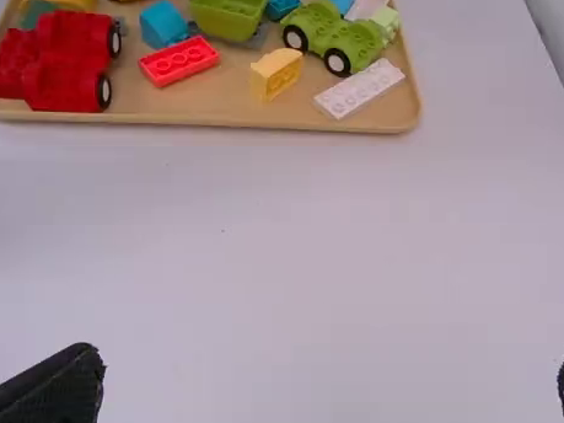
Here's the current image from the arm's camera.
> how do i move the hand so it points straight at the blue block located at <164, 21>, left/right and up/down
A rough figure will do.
154 mm left / 22 mm up
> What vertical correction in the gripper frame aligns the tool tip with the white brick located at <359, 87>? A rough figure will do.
37 mm down
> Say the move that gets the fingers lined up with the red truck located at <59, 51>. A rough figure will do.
223 mm left / 6 mm up
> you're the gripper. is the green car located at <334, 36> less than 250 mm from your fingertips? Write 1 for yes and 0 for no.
0
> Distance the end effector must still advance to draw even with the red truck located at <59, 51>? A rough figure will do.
327 mm
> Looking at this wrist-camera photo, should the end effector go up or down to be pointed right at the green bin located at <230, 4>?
up
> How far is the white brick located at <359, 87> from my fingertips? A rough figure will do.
379 mm
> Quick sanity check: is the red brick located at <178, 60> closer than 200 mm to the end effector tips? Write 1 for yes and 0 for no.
0
